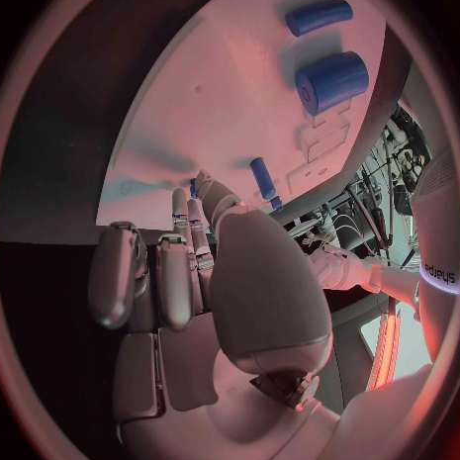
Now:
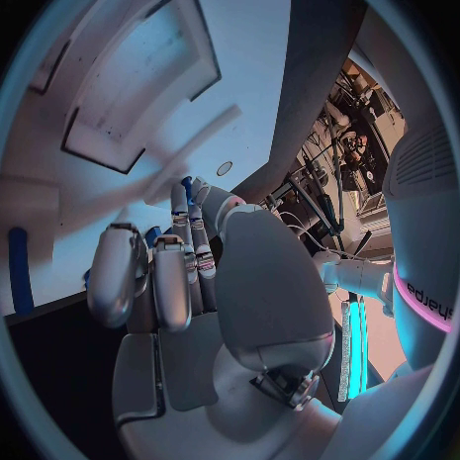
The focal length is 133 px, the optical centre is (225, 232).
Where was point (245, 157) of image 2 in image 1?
[331, 168]
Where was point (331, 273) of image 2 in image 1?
[376, 276]
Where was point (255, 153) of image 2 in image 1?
[336, 166]
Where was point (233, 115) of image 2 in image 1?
[336, 148]
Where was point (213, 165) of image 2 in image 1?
[319, 169]
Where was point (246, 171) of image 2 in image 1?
[327, 177]
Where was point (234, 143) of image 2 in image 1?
[331, 160]
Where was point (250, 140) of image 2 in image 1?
[337, 159]
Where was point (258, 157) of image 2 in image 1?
[336, 169]
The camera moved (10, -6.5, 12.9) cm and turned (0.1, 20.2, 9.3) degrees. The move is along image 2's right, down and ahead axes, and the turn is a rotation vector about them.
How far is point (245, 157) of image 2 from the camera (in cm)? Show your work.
Match in image 1: (331, 168)
Lens distortion: too large to triangulate
Depth by eye ≈ 18.3 cm
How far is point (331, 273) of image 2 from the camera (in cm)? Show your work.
Match in image 1: (376, 276)
Lens distortion: too large to triangulate
Depth by eye ≈ 37.2 cm
